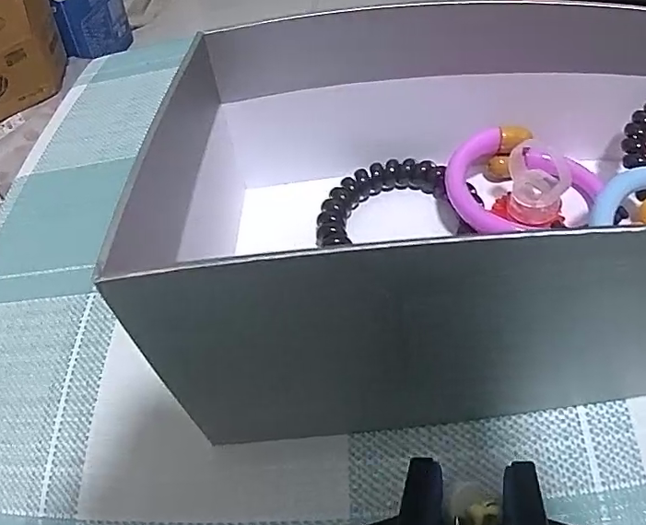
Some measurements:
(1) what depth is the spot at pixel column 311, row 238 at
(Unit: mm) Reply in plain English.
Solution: The distance between the lens and the spot at pixel column 311, row 238 is 178 millimeters.
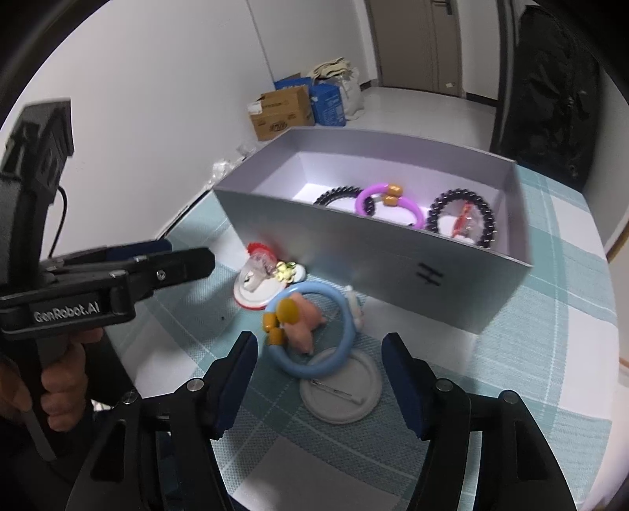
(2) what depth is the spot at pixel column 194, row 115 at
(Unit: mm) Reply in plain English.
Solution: The distance between the lens and the spot at pixel column 194, row 115 is 778 millimeters.
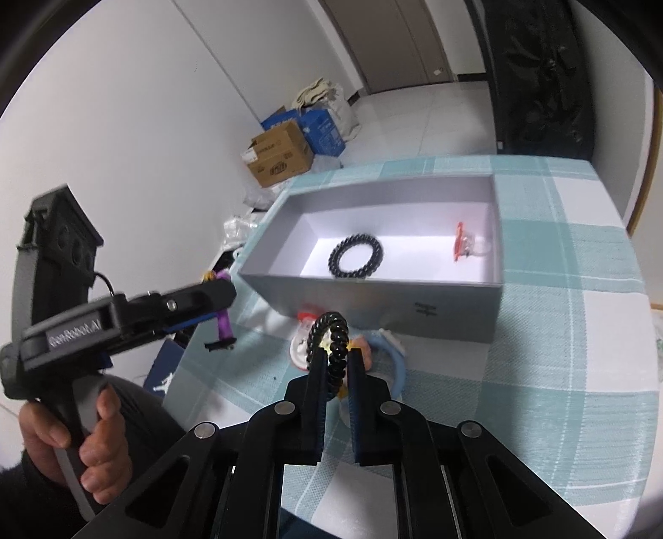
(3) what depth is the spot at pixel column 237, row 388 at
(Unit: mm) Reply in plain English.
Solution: The distance between the lens and the spot at pixel column 237, row 388 is 202 millimeters.
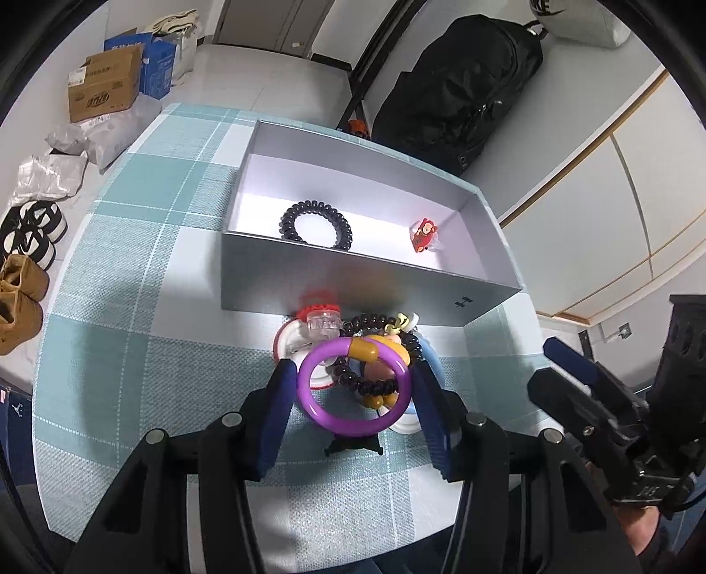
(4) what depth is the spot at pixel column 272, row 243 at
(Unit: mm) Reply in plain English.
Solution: The distance between the lens and the spot at pixel column 272, row 243 is 96 millimeters.
